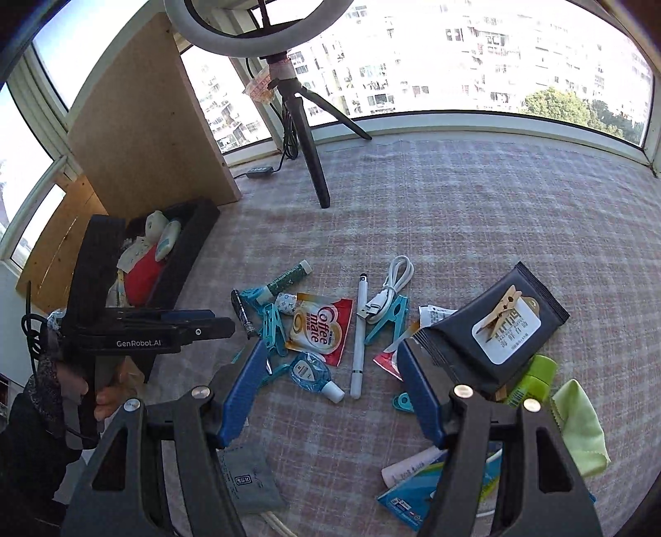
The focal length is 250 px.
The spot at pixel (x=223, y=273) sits 339 millimeters from the camera.
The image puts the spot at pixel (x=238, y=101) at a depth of 410 millimeters.
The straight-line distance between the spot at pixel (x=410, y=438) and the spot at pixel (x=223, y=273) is 307 millimeters.
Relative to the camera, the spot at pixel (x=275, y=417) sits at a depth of 213 millimeters.
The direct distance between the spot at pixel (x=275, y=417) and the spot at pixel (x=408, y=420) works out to 124 millimeters.
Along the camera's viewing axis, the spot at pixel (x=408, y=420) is 179 millimeters out.
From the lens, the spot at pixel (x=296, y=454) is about 188 millimeters away.
